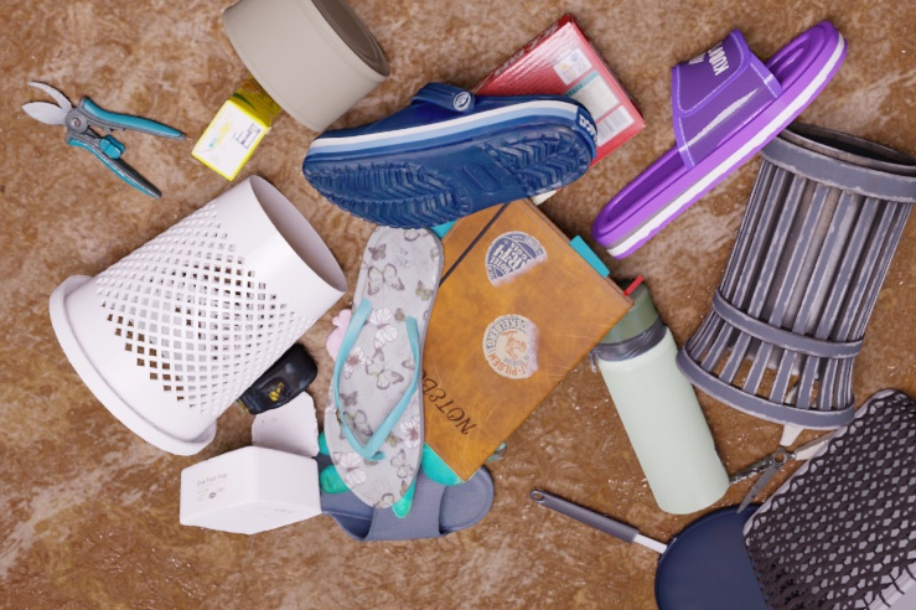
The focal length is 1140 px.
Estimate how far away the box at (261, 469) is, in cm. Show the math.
Edge pixels: (181, 471), (318, 471)
Physical size parallel to the image plane ≈ 13.2 cm
Size in the image = 318 − 181 = 137 px
Depth = focal length × physical size / size in the image = 1140 × 13.2 / 137 = 109.8 cm
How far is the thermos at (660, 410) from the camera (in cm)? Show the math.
Edge pixels: (626, 288), (719, 499)
Physical size parallel to the image plane ≈ 22.1 cm
Size in the image = √((719 − 626)² + (499 − 288)²) = 231 px
Depth = focal length × physical size / size in the image = 1140 × 22.1 / 231 = 109.1 cm
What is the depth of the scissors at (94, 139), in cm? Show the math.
Edge pixels: (33, 80), (171, 138)
Physical size parallel to the image plane ≈ 13.7 cm
Size in the image = √((171 − 33)² + (138 − 80)²) = 150 px
Depth = focal length × physical size / size in the image = 1140 × 13.7 / 150 = 104.1 cm
